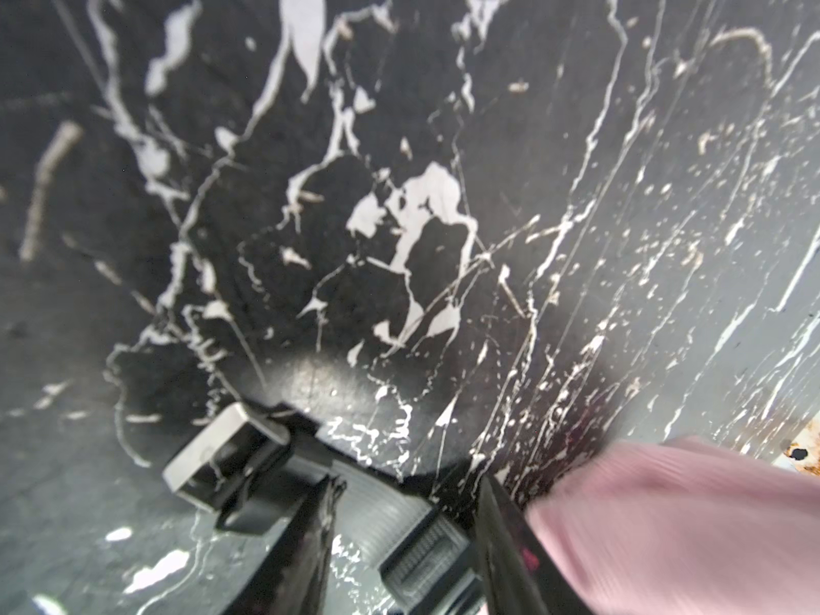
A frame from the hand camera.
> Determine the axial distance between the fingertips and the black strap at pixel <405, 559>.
5mm
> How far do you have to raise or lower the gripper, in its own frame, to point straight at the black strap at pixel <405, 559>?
down: 38mm
